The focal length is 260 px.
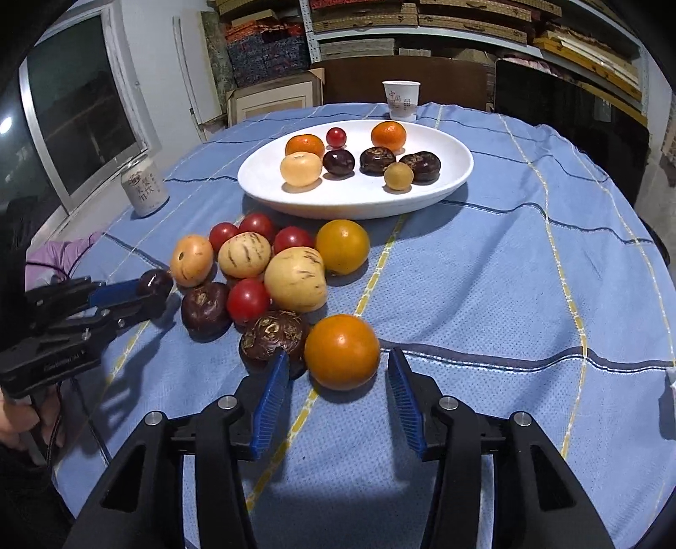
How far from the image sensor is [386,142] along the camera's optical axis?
11.11 inches

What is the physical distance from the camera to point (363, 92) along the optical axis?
104.6 cm

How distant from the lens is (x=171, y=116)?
3.229ft

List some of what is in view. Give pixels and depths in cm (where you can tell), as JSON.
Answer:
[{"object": "orange", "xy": [341, 352], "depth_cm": 11.3}, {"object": "table", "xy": [486, 295], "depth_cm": 15.3}, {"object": "plate", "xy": [461, 169]}]

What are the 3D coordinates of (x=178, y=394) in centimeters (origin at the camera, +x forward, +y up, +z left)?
(13.6, -7.0, 10.6)

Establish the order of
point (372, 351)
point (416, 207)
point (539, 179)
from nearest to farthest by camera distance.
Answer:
point (372, 351), point (416, 207), point (539, 179)

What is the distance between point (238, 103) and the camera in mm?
1210

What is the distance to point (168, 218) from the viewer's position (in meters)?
0.29

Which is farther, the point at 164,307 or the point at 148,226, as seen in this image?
the point at 148,226

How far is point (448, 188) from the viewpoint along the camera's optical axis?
0.18 m

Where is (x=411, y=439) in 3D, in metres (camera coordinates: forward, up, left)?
(0.073, -0.050, -0.024)

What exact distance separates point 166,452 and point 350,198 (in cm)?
23.5

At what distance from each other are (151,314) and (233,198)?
19.1cm

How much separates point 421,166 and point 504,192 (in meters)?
0.10

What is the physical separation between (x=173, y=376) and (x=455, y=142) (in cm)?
35.8

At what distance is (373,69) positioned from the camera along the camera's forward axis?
3.093 ft

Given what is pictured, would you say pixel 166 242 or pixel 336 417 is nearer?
pixel 336 417

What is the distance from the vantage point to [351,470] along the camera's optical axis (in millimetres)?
102
